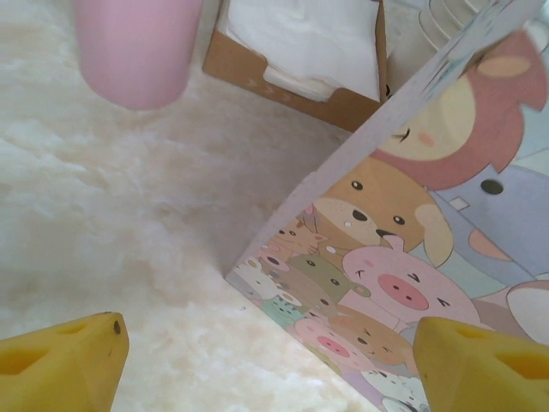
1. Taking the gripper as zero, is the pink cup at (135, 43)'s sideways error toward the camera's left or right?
Left
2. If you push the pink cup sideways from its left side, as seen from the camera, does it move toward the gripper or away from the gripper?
Toward the gripper
